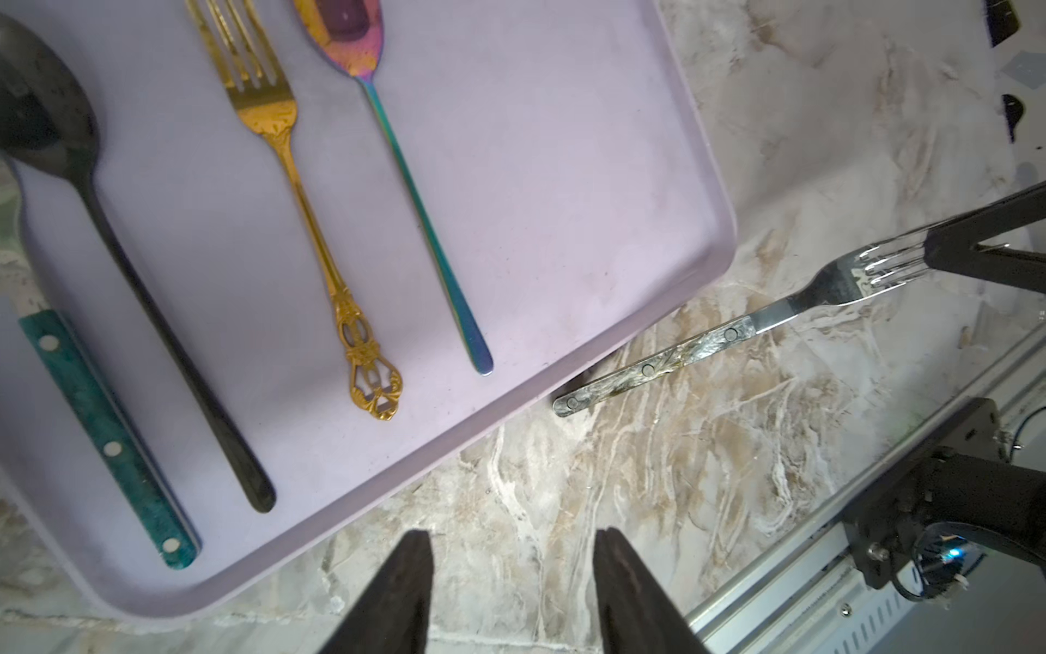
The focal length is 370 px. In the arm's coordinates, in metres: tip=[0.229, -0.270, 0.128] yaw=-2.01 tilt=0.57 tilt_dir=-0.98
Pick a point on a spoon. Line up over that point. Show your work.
Spoon: at (343, 23)
Spot straight below the gripper: (455, 439)
Gap right in the image ~ -0.053 m
Gap up in the image ~ 0.186 m
Image right, in the arm's axes = (cos(yaw), sin(yaw)) = (cos(-2.01), sin(-2.01)) = (-0.425, -0.905)
Image up, in the arm's axes = (-sin(yaw), cos(yaw)) = (0.905, -0.425)
Move = gap right * image right + gap up * image up = -0.053 * (-0.425, -0.905) + 0.186 * (0.905, -0.425) = (0.191, -0.031) m
Target = tip + move = (0.229, -0.270) + (0.191, -0.031) = (0.420, -0.301) m
Length of the move = sqrt(0.191**2 + (-0.031)**2) = 0.193 m
Lined up before the move (within 0.02 m)? 0.193 >= 0.02, so no
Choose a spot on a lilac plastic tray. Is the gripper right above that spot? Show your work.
Lilac plastic tray: at (539, 103)
Spot straight below the gripper: (455, 439)
Gap right in the image ~ 0.048 m
Gap up in the image ~ 0.180 m
Image right, in the arm's axes = (cos(yaw), sin(yaw)) = (cos(-2.01), sin(-2.01)) = (-0.425, -0.905)
Image up, in the arm's axes = (-sin(yaw), cos(yaw)) = (0.905, -0.425)
Move = gap right * image right + gap up * image up = 0.048 * (-0.425, -0.905) + 0.180 * (0.905, -0.425) = (0.142, -0.120) m
Target = tip + move = (0.229, -0.270) + (0.142, -0.120) = (0.371, -0.390) m
Length of the move = sqrt(0.142**2 + (-0.120)**2) = 0.186 m
Lined up (within 0.02 m)? 0.186 >= 0.02, so no
